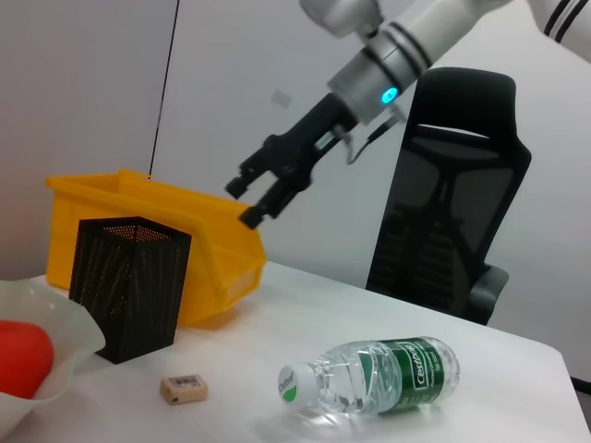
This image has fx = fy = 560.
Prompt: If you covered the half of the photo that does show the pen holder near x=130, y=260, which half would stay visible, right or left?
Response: right

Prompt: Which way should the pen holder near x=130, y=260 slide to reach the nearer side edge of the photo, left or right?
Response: left

